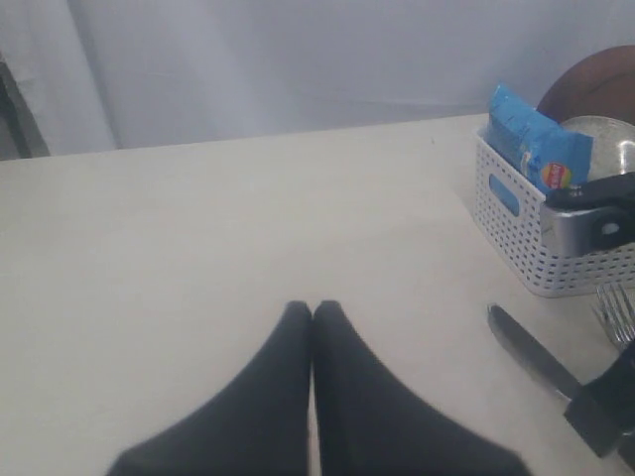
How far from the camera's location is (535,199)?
0.33m

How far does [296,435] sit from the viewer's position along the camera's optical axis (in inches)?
2.42

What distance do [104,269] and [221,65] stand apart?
20.87 inches

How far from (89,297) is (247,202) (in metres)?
0.18

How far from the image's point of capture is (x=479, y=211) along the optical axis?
441mm

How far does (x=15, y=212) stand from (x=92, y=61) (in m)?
0.38

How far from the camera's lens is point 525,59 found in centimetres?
94.2

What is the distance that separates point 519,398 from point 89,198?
46.3 centimetres

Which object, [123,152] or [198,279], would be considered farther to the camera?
[123,152]

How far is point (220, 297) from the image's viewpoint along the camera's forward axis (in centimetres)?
39.8

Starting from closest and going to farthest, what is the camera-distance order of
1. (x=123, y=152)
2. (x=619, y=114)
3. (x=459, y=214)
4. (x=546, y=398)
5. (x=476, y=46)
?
(x=546, y=398)
(x=619, y=114)
(x=459, y=214)
(x=123, y=152)
(x=476, y=46)

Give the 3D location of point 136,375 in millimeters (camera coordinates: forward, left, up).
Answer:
(336, 122, -109)

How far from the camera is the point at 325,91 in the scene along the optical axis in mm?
949

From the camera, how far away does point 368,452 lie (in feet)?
0.18

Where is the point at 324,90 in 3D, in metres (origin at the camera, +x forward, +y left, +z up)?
(0.947, -0.018, 0.243)

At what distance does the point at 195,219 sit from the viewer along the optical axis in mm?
497

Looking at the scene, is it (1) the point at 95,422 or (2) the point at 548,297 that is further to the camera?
(2) the point at 548,297

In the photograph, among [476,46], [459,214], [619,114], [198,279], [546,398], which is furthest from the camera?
[476,46]

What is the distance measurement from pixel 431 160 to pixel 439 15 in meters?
0.44

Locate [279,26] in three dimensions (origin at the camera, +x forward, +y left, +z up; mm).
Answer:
(860, 64, 333)

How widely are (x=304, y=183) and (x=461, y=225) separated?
0.589ft

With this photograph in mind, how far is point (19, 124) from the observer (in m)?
0.87
